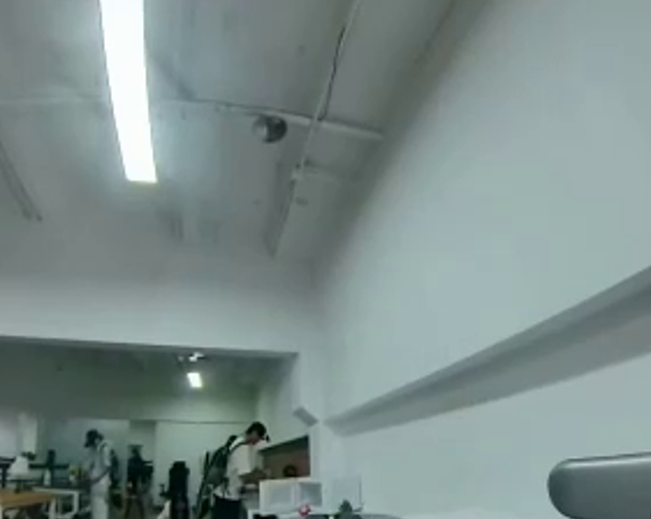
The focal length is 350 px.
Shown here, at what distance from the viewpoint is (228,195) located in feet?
9.716

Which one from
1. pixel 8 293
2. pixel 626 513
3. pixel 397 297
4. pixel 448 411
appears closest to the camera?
pixel 626 513

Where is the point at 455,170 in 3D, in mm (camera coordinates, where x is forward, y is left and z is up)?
(1456, -540, 390)

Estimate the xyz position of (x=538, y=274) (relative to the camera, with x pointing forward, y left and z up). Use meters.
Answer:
(0.950, -0.628, -0.023)

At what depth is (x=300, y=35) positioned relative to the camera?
6.330 ft

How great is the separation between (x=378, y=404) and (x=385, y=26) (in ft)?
7.005

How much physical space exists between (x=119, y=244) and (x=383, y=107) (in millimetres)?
2584

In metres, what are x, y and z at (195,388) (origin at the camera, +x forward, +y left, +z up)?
(4.607, 1.887, -1.787)

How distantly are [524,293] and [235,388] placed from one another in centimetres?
453.3

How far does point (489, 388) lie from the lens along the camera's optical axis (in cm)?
124.1

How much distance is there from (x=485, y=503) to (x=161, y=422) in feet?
14.893

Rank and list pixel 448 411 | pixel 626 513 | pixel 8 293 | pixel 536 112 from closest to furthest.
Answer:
pixel 626 513, pixel 536 112, pixel 448 411, pixel 8 293

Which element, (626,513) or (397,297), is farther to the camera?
(397,297)

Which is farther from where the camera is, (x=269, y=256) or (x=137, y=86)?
(x=269, y=256)

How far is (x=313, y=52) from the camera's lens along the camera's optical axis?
6.604 ft

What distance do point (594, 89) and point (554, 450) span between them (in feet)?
3.595

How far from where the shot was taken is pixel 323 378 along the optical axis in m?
2.846

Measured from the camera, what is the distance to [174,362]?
4670 millimetres

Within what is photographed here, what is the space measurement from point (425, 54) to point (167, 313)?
2683 mm

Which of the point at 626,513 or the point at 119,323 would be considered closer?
the point at 626,513

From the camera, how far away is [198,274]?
124.19 inches

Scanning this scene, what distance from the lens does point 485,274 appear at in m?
1.182

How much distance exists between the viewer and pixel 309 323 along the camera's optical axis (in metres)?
3.184
